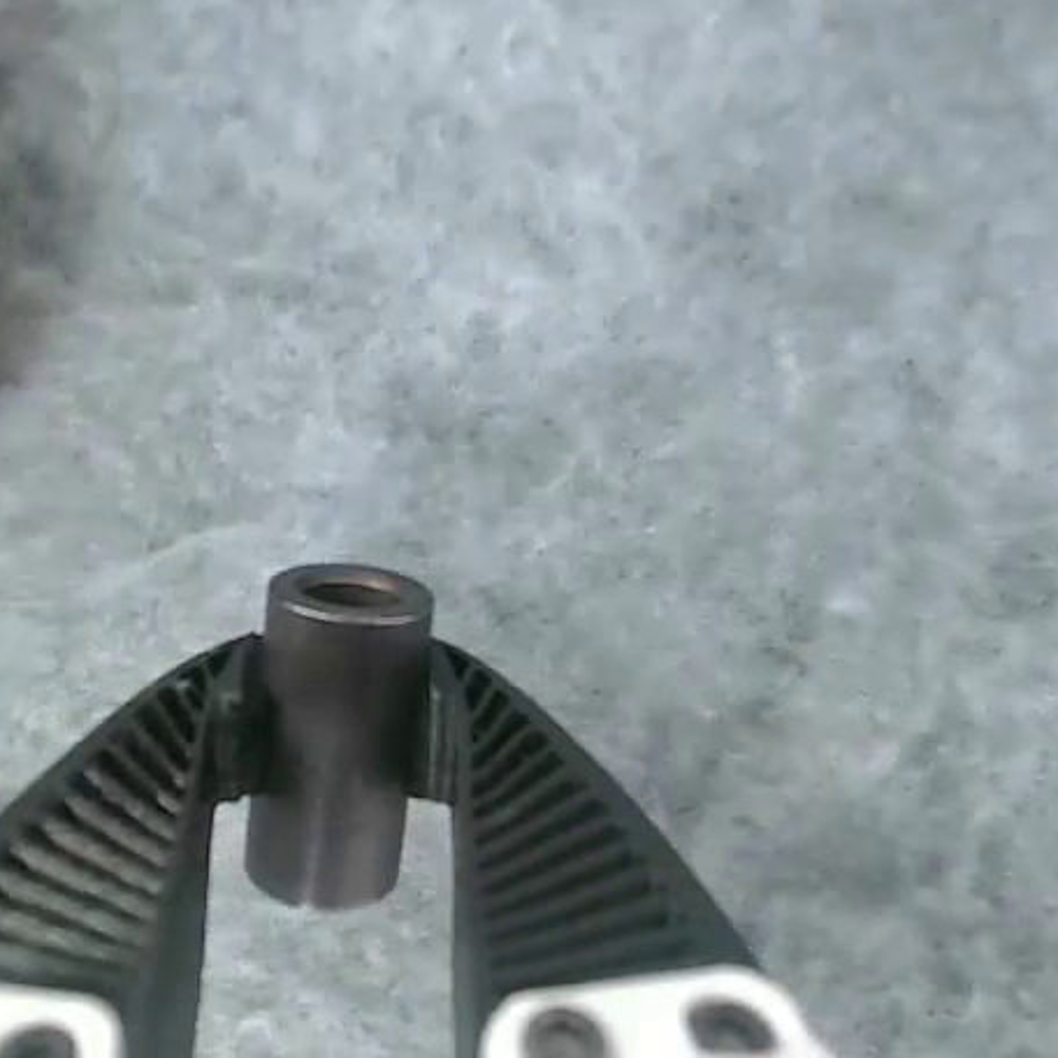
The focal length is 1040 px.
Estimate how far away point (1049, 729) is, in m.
0.15
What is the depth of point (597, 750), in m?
0.15
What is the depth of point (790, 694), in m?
0.15
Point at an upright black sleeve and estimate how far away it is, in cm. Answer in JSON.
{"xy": [337, 734], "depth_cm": 11.6}
